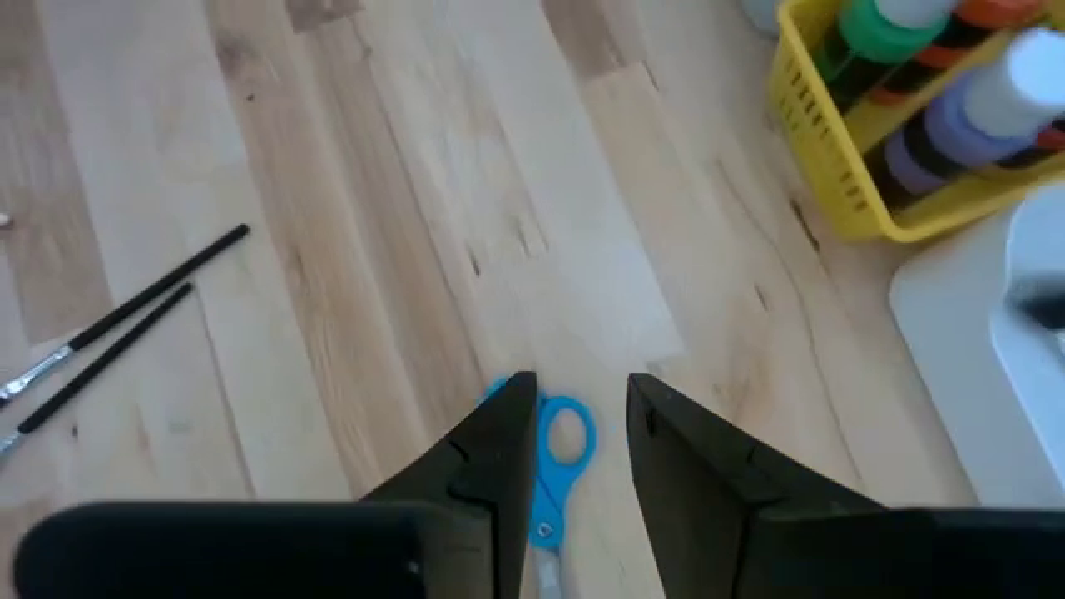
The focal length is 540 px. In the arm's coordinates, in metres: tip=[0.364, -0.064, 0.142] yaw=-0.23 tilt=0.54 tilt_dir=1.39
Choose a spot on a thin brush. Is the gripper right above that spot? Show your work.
Thin brush: at (17, 385)
Where the gripper would land: (566, 396)
Offset right in the picture ~ -0.273 m
Offset up in the picture ~ 0.006 m
Picture right, in the arm's axes = (cos(yaw), sin(yaw)) = (cos(-0.23), sin(-0.23)) = (0.974, -0.228)
Picture up, in the arm's axes = (-sin(yaw), cos(yaw)) = (0.228, 0.974)
Move = offset right * picture right + offset up * picture up = -0.273 * (0.974, -0.228) + 0.006 * (0.228, 0.974) = (-0.265, 0.068) m
New position = tip + move = (0.364, -0.064) + (-0.265, 0.068) = (0.099, 0.004) m
Length of the move = sqrt((-0.265)**2 + 0.068**2) = 0.274 m
Lined up (within 0.02 m)? 0.274 >= 0.02, so no
